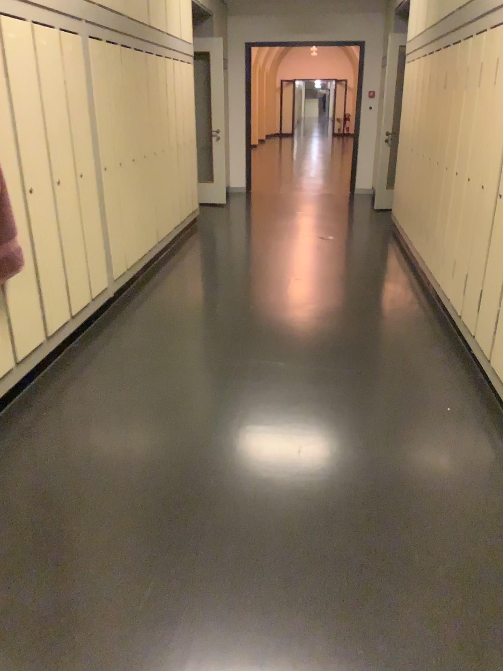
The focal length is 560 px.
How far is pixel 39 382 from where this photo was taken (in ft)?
9.71

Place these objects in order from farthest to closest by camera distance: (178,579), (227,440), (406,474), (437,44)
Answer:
(437,44) → (227,440) → (406,474) → (178,579)

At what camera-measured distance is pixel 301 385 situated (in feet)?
9.69

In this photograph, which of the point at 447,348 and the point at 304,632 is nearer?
the point at 304,632

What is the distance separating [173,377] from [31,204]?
1138mm

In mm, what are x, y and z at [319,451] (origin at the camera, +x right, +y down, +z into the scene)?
(297, 527, 2404)

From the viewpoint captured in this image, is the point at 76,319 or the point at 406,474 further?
the point at 76,319

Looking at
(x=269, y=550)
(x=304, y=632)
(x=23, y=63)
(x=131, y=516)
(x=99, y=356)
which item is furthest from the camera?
(x=99, y=356)

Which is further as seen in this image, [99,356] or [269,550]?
[99,356]

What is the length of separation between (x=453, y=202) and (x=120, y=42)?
101 inches

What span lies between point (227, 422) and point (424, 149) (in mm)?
3240

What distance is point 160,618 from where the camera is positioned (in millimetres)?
1624

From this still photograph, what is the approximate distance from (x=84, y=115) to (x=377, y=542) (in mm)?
2931

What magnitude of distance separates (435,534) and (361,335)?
175 centimetres

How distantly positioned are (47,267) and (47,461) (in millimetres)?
1124

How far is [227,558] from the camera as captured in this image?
184cm

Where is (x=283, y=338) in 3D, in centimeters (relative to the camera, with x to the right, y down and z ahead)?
(21, 6, 353)

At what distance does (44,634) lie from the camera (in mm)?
1578

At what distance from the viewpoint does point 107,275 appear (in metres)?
3.97

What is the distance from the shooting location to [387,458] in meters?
2.34

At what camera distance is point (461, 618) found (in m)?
1.62

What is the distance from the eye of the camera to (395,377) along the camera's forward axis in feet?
9.91

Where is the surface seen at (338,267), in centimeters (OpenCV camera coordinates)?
(77, -54, 495)
